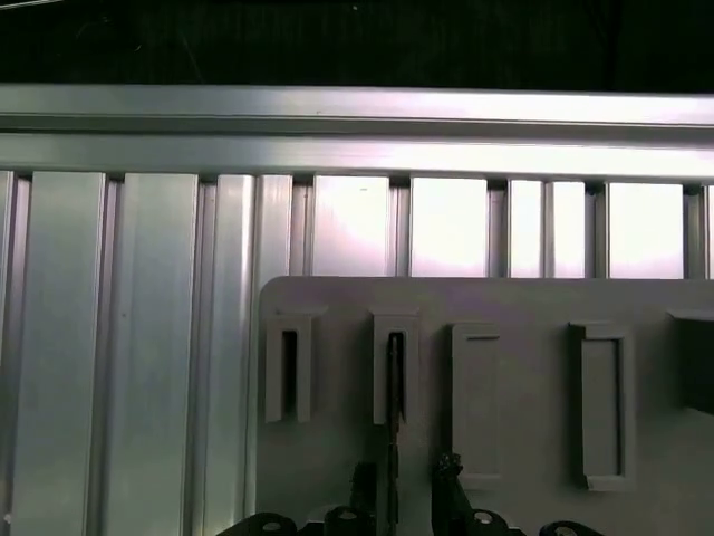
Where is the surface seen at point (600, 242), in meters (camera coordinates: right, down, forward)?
(0.100, -0.013, 0.179)

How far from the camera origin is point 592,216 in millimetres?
180

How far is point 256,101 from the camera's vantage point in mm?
179

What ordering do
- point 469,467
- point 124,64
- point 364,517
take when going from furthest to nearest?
1. point 124,64
2. point 469,467
3. point 364,517

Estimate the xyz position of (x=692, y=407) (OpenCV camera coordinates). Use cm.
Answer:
(12.6, 5.0, 16.3)

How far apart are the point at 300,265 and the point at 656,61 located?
1.096m

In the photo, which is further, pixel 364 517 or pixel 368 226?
pixel 368 226

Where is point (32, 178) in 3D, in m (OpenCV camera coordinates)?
(-0.132, -0.039, 0.180)

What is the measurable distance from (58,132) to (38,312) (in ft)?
0.242

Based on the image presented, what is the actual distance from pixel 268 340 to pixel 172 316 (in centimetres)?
5.1

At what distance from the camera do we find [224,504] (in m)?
0.176

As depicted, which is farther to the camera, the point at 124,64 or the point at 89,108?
the point at 124,64

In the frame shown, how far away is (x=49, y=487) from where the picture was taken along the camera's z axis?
0.176 meters

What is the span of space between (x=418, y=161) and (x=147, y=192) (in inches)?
4.36

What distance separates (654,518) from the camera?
0.554 ft

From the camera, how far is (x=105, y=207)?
179mm

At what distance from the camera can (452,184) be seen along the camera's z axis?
17.9 centimetres

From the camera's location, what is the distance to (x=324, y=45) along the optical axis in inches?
36.76

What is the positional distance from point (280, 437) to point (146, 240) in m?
0.095

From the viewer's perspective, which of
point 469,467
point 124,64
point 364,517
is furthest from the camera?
point 124,64

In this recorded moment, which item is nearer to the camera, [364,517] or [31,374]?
[364,517]

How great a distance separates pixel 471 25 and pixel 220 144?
94.5 centimetres

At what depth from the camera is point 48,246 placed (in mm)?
178
